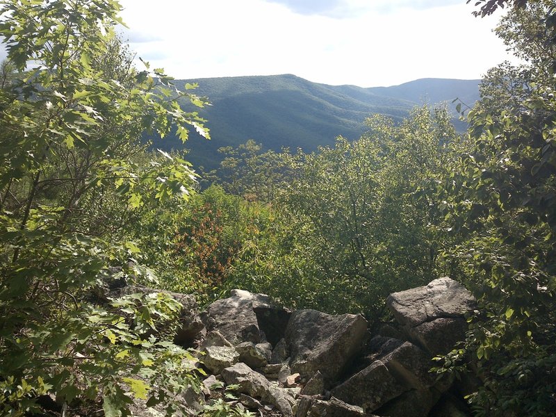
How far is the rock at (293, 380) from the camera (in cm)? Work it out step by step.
Opposite edges: (285, 380), (300, 380)
Actual span: about 28.6 cm
Apparent span = 300 - 285 = 15 px
Focal length: about 480 px
Depth = focal length * actual span / apparent span = 480 * 28.6 / 15 = 915.2 cm
